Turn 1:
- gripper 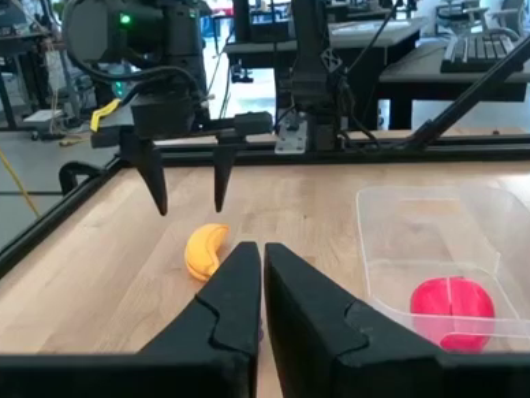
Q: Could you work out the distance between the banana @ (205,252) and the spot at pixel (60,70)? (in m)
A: 4.721
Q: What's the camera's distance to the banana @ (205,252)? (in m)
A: 0.459
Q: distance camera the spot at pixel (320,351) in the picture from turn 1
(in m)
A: 0.067
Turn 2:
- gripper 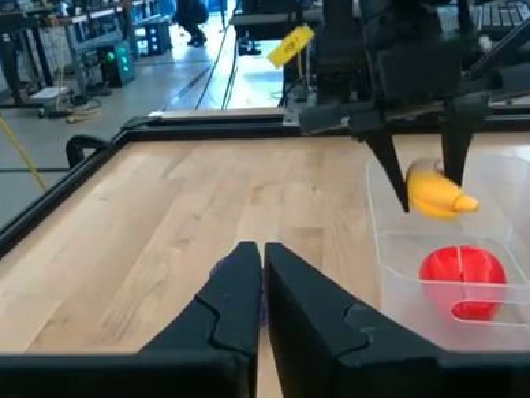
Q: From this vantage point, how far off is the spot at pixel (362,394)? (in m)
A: 0.053
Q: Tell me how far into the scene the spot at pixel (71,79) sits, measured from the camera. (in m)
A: 4.638
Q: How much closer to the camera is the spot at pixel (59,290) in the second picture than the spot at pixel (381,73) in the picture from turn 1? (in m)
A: 0.693
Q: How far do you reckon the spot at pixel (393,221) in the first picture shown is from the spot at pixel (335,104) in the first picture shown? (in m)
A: 0.236
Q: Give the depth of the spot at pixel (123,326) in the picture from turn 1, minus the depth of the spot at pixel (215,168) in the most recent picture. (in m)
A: -0.250
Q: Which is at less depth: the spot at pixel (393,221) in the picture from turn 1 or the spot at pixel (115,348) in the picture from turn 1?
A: spot at pixel (115,348) in the picture from turn 1
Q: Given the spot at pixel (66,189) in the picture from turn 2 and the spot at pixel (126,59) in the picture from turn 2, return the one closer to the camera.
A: spot at pixel (66,189) in the picture from turn 2
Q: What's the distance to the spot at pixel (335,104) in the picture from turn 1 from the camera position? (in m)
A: 0.703
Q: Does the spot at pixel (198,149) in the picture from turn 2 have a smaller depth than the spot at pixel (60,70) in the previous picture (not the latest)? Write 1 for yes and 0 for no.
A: 1
